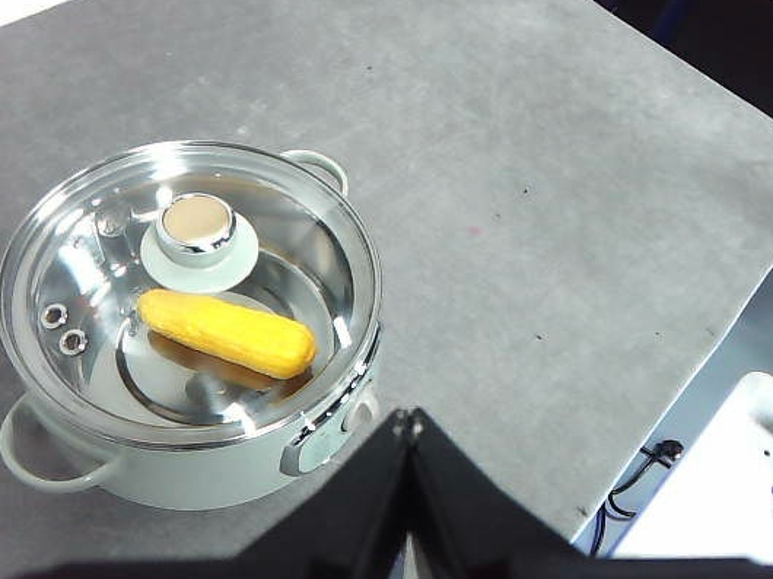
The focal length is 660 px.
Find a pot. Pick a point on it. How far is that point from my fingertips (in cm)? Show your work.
Where the fingertips would meet: at (407, 430), depth ≈ 13.3 cm
Pot: at (226, 435), depth ≈ 38.7 cm
Ahead = object depth − fingertip depth = 38.7 − 13.3 = 25.4 cm
Right of the fingertips ≈ -10.5 cm
Down from the fingertips ≈ 5.4 cm
Distance = √(ahead² + right² + down²) = √(25.4² + (-10.5)² + 5.4²) = 28.0 cm
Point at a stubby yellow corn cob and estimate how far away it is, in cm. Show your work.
Pixel: (274, 346)
Edges: (138, 300), (312, 358)
Apparent size = √((312 − 138)² + (358 − 300)²) = 183 px
Actual size ≈ 13.6 cm
Depth = focal length × actual size ÷ apparent size = 660 × 13.6 ÷ 183 = 49.0 cm
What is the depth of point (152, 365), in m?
0.50
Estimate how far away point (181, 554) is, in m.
0.48
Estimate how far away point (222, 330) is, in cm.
47.7
